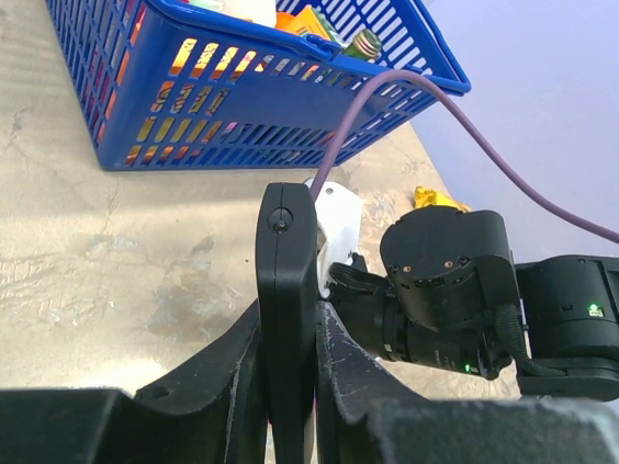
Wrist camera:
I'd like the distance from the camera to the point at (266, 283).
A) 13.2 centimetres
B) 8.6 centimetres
B) 8.6 centimetres
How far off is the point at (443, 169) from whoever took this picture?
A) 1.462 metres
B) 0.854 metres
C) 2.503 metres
B) 0.854 metres
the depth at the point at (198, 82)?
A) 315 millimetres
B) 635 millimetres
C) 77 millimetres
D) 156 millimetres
A) 315 millimetres
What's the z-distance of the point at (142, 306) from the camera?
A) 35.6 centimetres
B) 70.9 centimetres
A) 35.6 centimetres
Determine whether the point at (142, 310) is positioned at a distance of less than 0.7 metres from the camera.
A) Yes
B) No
A) Yes
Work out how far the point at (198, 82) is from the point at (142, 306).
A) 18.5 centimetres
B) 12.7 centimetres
A) 18.5 centimetres
